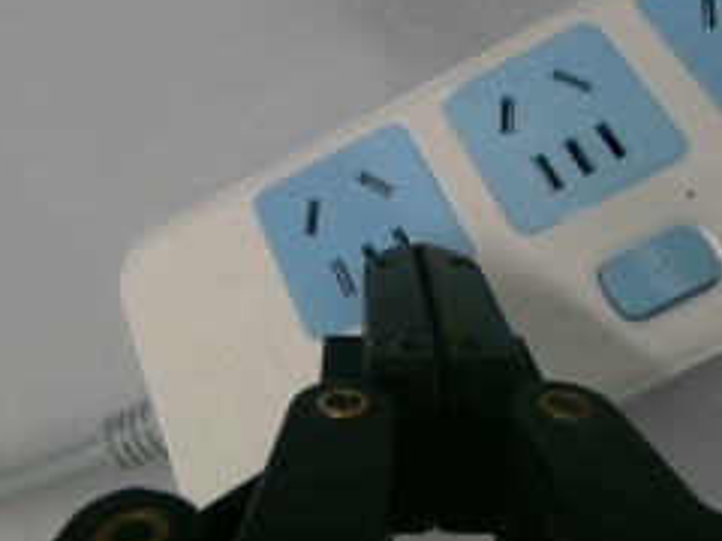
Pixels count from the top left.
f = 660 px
### Can you estimate how wide the blue switch button located at (660, 272) actually is?
Approx. 11 mm

### What length does the blue switch button located at (660, 272) have?
Approx. 19 mm

